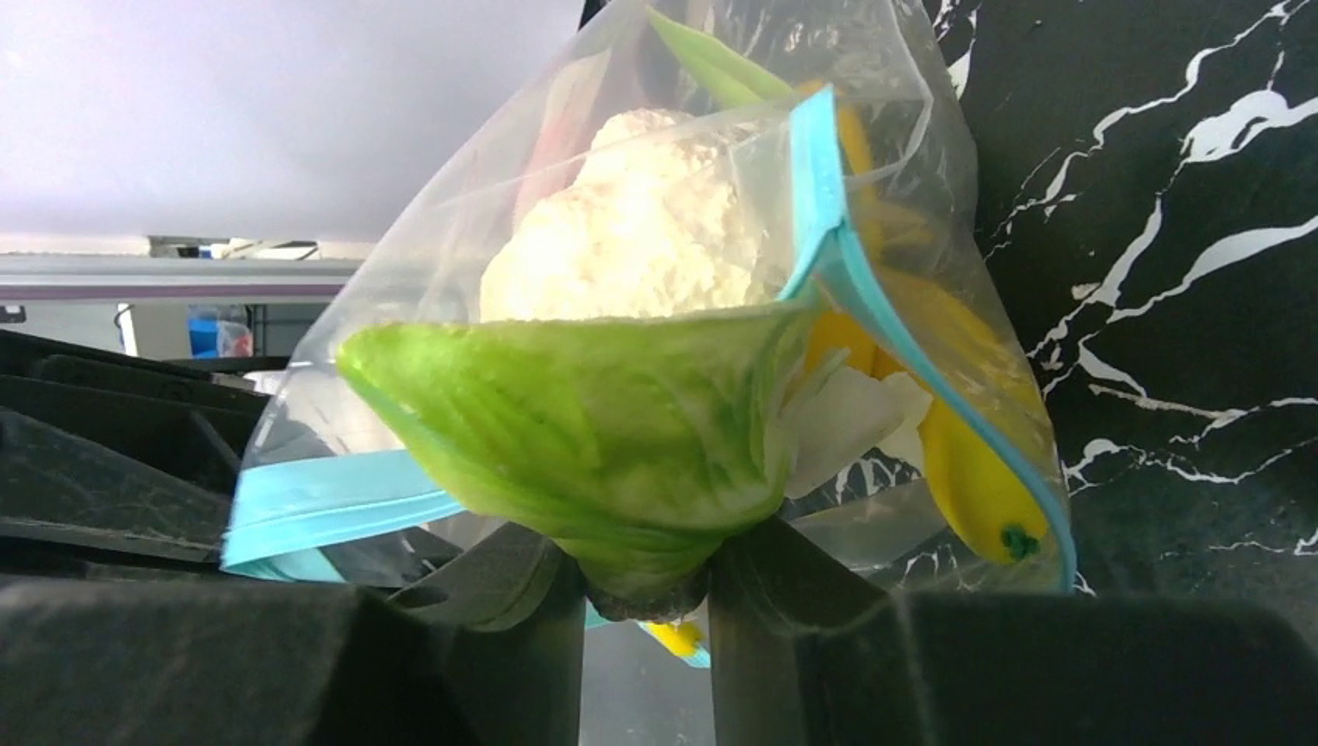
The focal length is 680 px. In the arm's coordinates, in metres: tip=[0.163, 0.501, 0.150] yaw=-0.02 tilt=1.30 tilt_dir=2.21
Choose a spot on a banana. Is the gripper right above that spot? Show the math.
Banana: pixel (972, 467)
Spot straight below the gripper: (651, 466)
Offset right in the image ≈ 0.041 m
Offset up in the image ≈ 0.001 m
Image right, in the arm's axes = (cos(yaw), sin(yaw)) = (cos(-0.02), sin(-0.02)) = (1.000, -0.020)
Image up, in the arm's axes = (-sin(yaw), cos(yaw)) = (0.020, 1.000)
Move = offset right · image right + offset up · image up = 0.041 · (1.000, -0.020) + 0.001 · (0.020, 1.000) = (0.041, 0.000) m
Goal = tip + move = (0.163, 0.501) + (0.041, 0.000) = (0.204, 0.501) m
Distance to move = √(0.041² + 0.000²) = 0.041 m
Lined up (within 0.02 m)? 0.041 ≥ 0.02, so no
